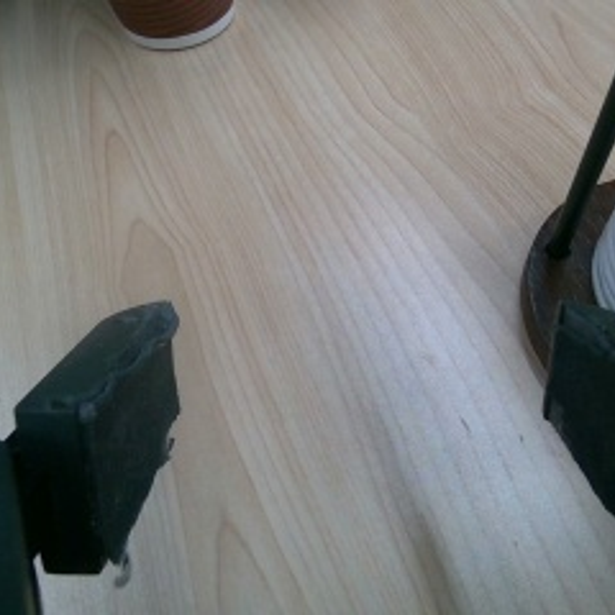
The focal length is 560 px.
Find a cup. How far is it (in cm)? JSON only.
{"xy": [172, 26], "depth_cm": 27.7}
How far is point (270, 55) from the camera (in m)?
0.278
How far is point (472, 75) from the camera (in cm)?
25.9
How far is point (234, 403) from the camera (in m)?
0.186
